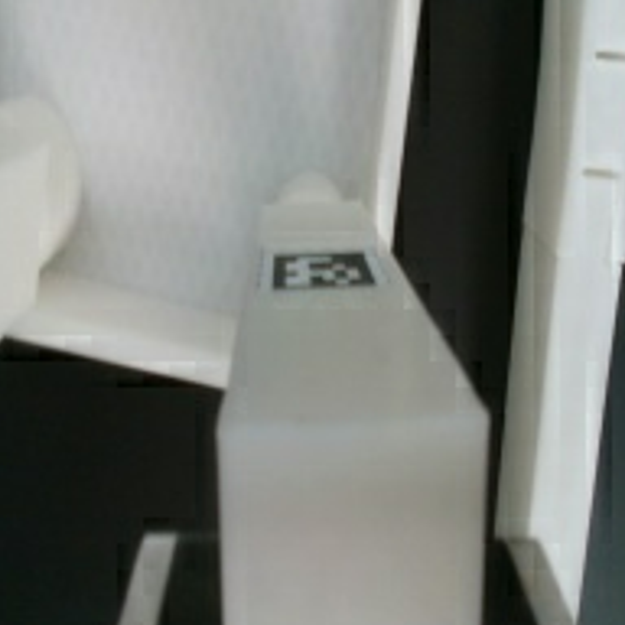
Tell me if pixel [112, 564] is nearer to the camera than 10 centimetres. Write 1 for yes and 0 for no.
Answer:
0
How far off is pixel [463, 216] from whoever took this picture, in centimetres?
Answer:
about 19.3 centimetres
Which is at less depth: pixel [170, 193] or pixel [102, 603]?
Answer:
pixel [170, 193]
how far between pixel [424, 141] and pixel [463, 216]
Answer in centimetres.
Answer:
about 2.2 centimetres
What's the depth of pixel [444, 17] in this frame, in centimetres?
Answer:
about 18.1 centimetres
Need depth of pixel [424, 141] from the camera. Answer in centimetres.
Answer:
about 18.8 centimetres
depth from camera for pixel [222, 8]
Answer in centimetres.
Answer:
about 18.0 centimetres
